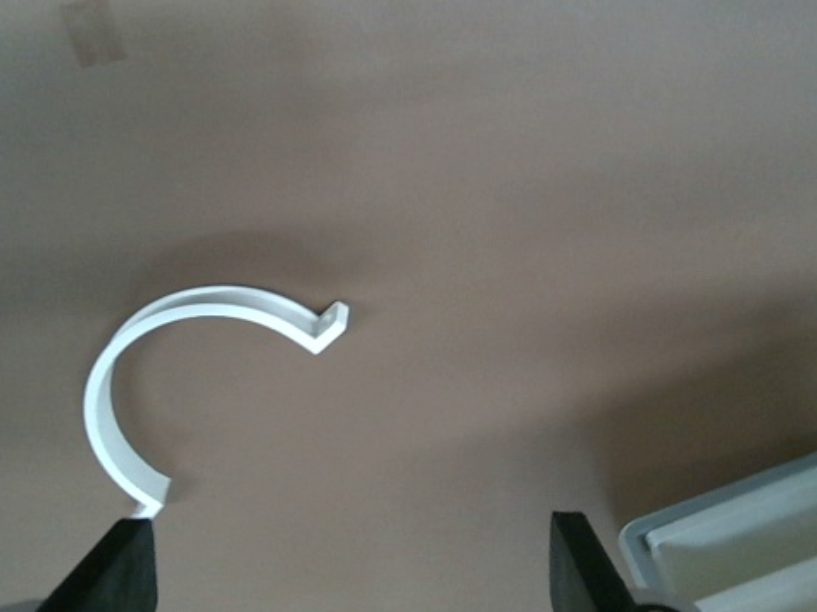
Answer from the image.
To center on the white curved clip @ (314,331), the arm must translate left.
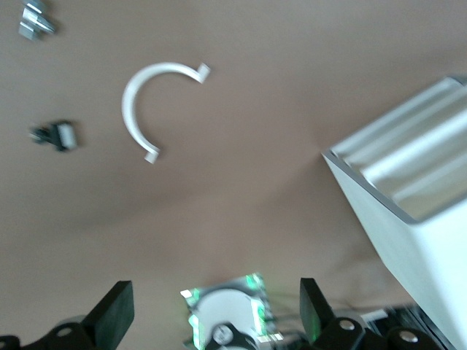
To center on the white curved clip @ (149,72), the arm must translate left.
